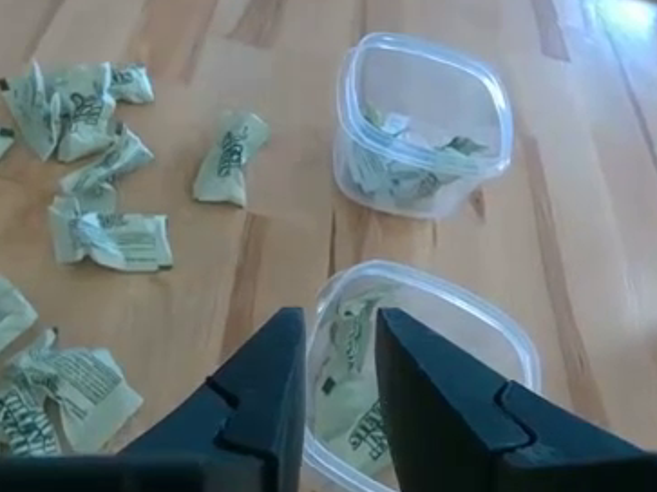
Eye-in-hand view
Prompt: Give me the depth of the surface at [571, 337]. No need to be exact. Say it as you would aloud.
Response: thirty centimetres

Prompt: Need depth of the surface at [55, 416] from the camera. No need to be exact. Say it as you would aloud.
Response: twenty-one centimetres

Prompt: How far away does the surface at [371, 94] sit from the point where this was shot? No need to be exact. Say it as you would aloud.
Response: thirty-two centimetres

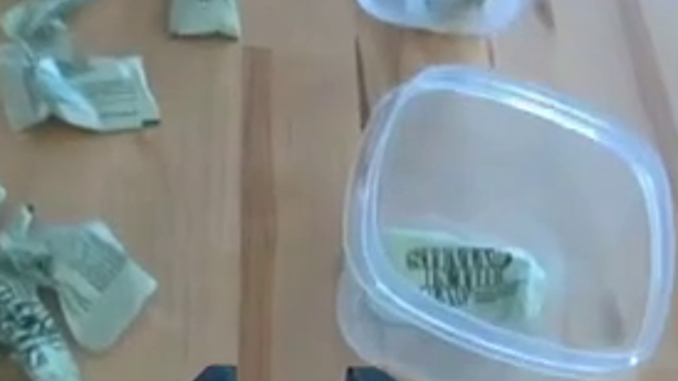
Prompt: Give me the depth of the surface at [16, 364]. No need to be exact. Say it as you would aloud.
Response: twenty-one centimetres

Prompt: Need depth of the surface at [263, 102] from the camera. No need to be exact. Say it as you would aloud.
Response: twenty-nine centimetres

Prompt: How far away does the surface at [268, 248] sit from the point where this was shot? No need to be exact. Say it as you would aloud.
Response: twenty-six centimetres

